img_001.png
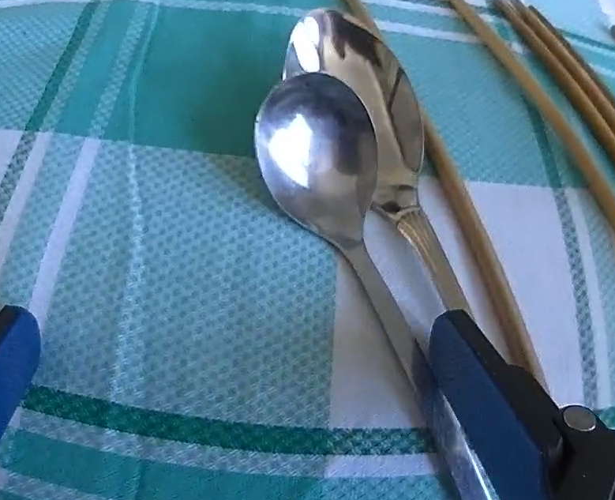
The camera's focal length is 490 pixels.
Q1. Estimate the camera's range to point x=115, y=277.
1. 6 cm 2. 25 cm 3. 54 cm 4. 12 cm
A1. 4

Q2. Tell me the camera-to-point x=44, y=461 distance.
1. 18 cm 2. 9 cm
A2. 2

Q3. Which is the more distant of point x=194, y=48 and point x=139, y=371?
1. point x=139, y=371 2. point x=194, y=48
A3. 2

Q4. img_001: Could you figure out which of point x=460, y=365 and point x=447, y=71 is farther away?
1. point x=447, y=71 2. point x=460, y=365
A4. 1

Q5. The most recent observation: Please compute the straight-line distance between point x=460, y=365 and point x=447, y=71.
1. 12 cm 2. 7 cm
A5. 1

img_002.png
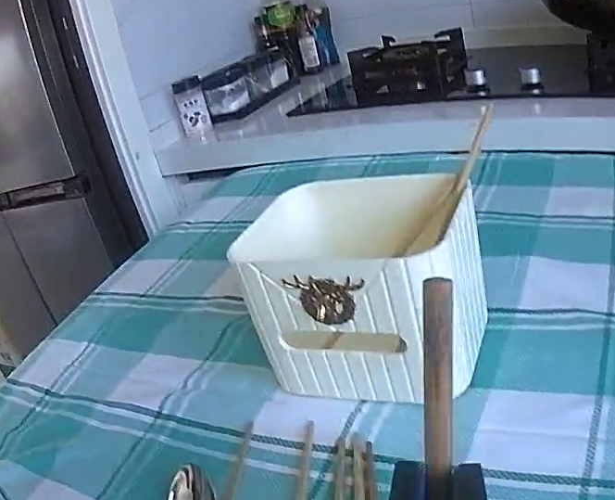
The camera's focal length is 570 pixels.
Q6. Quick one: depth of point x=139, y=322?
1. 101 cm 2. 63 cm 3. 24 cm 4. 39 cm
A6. 2

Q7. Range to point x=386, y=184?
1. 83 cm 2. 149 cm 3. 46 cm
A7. 3

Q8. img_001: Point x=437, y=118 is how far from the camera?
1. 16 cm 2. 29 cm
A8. 1

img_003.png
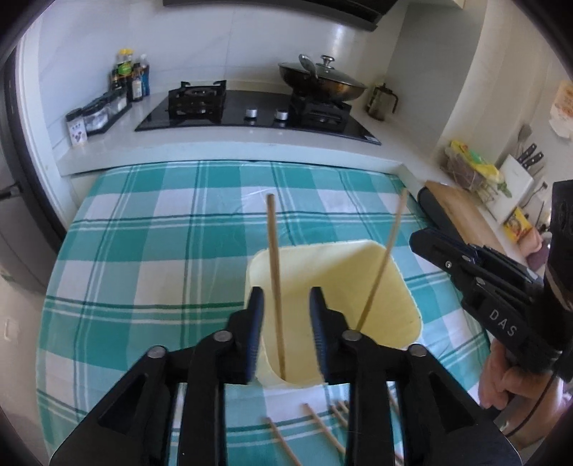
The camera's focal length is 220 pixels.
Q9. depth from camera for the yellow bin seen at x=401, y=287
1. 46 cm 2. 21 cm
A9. 2

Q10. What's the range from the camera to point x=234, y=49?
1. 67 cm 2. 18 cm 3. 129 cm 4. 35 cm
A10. 1

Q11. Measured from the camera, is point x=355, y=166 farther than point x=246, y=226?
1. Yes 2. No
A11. 1

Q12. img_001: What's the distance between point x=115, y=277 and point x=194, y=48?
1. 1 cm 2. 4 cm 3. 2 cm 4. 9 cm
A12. 4

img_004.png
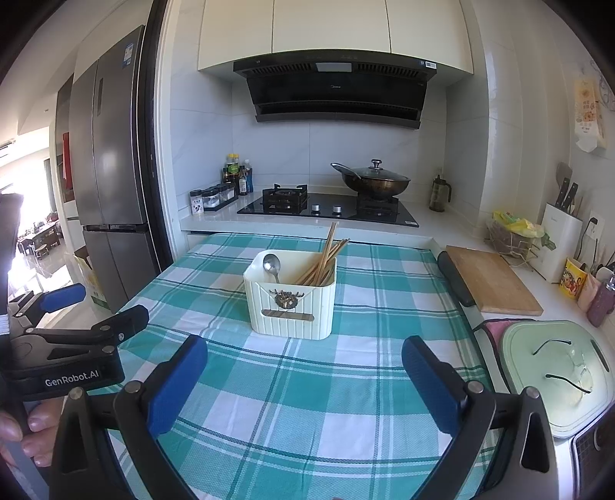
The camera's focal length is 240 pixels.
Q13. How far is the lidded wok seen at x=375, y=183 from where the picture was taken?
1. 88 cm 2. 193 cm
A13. 1

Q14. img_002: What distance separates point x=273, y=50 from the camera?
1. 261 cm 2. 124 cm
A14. 2

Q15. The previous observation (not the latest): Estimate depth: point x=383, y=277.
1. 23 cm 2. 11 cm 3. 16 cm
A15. 1

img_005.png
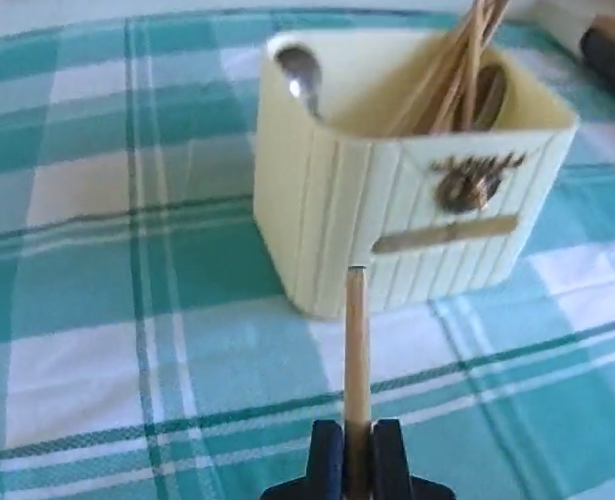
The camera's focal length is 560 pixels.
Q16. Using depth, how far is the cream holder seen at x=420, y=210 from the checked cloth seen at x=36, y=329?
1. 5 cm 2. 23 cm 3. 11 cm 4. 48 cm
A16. 2

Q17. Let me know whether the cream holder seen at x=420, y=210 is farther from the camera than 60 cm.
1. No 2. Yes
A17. 1

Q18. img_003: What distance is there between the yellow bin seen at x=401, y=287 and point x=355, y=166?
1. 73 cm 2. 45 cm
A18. 2

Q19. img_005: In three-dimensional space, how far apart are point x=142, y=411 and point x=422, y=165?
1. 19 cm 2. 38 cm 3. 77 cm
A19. 1

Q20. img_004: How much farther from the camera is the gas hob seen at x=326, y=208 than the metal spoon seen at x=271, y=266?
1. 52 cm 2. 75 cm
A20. 1

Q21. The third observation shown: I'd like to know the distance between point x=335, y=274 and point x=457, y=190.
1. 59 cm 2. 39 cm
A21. 1

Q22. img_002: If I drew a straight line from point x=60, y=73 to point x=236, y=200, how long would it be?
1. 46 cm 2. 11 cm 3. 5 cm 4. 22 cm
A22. 1

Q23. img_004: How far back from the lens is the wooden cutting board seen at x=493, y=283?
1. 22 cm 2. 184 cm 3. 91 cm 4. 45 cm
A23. 4

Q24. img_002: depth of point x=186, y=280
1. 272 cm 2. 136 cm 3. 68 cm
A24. 3

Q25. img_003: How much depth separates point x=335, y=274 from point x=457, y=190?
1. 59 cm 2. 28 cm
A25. 2

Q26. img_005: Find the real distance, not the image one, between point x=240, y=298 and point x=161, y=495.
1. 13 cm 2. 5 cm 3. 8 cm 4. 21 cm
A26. 1

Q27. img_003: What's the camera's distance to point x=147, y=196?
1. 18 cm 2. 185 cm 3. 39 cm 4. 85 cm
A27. 3

